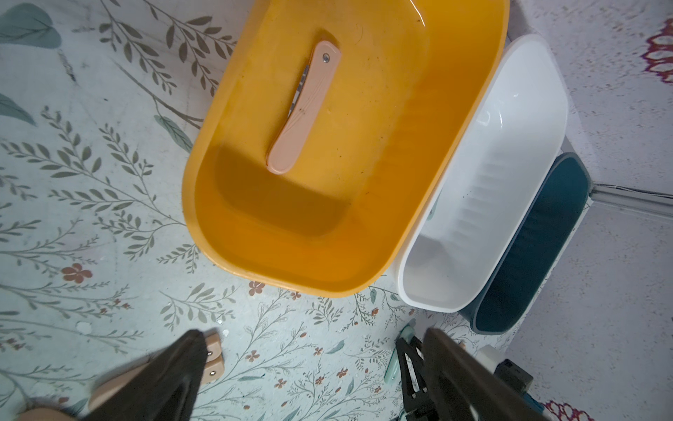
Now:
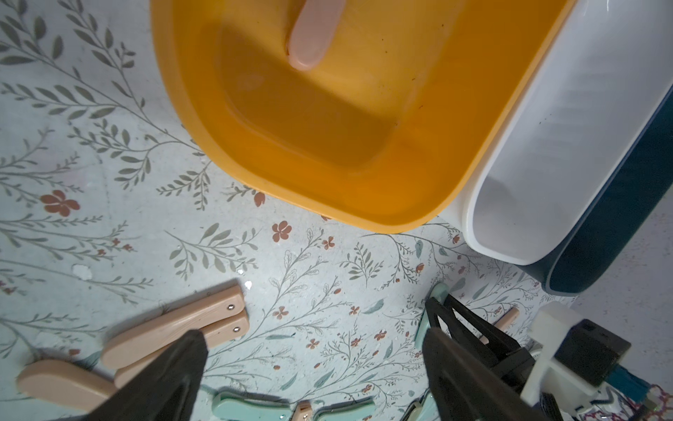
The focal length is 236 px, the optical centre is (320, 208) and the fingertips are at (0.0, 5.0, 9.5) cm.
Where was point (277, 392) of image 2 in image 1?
out of view
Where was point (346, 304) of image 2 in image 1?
[310, 346]
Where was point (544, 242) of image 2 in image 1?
[467, 292]
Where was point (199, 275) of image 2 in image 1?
[184, 326]
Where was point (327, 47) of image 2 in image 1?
[296, 160]
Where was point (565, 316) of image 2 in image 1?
[494, 356]
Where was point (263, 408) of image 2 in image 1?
out of view
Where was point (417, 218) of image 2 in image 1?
[361, 283]
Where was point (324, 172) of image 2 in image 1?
[293, 242]
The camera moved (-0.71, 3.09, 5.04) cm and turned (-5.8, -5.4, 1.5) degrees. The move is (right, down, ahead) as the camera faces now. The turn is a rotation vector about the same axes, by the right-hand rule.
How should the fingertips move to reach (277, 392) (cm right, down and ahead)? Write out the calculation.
Same point in image 1: out of view, so can't triangulate
Estimated depth ~ 25.8 cm
Right of the camera ~ -4.6 cm
Down from the camera ~ 18.8 cm
Offset = (right, down, depth) - fingertips = (-4.6, 18.8, 25.8) - (0.0, 5.0, 9.5) = (-4.6, 13.8, 16.3) cm
Would closing now pinch that exact spot? no
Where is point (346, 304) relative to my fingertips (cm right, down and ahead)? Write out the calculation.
Same point in image 1: (310, 346)
Lens distortion: small, but non-square pixels can throw off triangulation
Estimated depth ~ 24.3 cm
Right of the camera ~ 2.7 cm
Down from the camera ~ 9.2 cm
Offset = (right, down, depth) - fingertips = (2.7, 9.2, 24.3) - (0.0, 5.0, 9.5) = (2.7, 4.2, 14.8) cm
Would closing now pinch that exact spot? no
